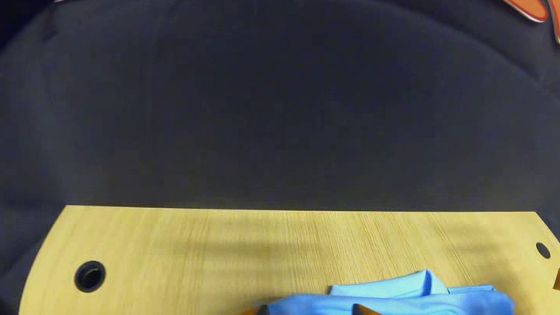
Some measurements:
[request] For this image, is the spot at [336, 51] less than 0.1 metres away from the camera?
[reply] nope
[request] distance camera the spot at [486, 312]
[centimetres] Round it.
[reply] 17 centimetres
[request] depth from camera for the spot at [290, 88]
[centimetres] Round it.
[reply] 23 centimetres
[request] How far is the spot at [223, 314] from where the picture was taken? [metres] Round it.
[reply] 0.20 metres
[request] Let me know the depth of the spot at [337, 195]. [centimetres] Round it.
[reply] 33 centimetres
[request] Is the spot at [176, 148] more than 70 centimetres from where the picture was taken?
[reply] nope
